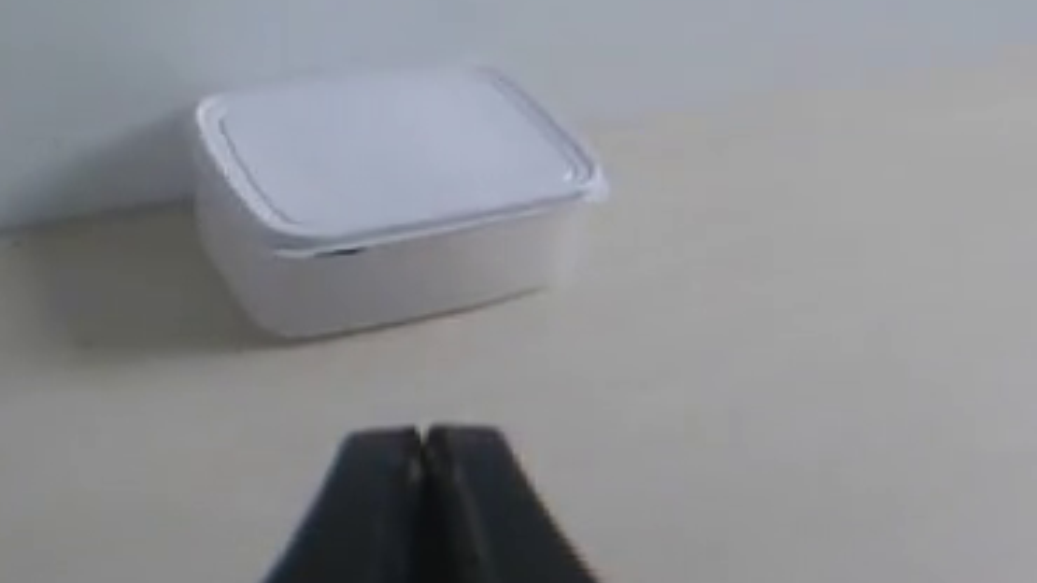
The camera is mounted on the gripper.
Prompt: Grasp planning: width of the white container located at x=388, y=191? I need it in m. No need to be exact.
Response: 0.20m

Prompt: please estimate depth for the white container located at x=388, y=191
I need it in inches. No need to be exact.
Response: 25in

